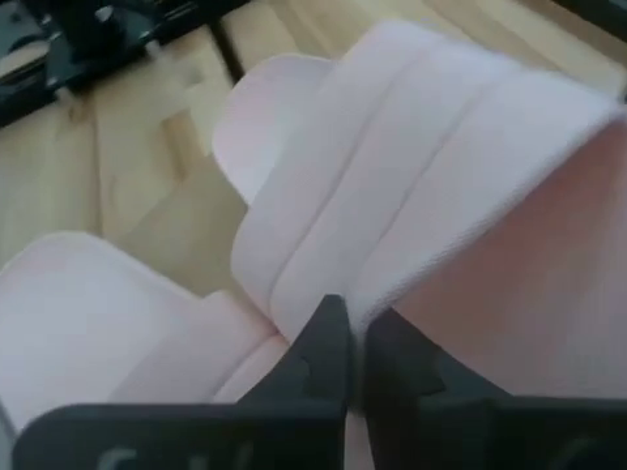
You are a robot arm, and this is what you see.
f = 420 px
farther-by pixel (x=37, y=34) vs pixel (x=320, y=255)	0.456 meters
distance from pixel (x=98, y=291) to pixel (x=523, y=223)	0.176 meters
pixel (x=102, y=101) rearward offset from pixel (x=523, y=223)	0.301 meters
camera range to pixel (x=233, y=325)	0.128 meters
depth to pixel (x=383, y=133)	0.114 meters
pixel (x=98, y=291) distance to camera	0.191 meters
